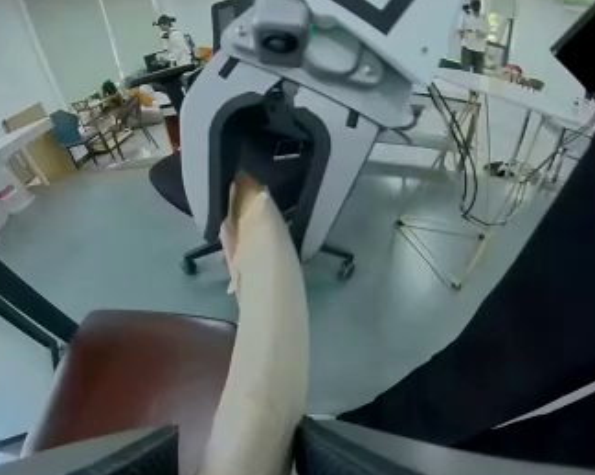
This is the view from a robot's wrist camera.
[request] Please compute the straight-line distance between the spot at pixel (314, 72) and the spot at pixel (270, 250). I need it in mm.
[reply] 99 millimetres
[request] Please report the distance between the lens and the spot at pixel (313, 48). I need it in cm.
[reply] 13.1 centimetres
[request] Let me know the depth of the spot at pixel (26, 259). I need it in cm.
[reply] 119.9 centimetres
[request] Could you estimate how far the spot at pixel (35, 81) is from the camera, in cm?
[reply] 213.1 centimetres
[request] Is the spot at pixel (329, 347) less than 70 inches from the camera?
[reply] yep
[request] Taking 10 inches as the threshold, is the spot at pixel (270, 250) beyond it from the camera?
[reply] nope
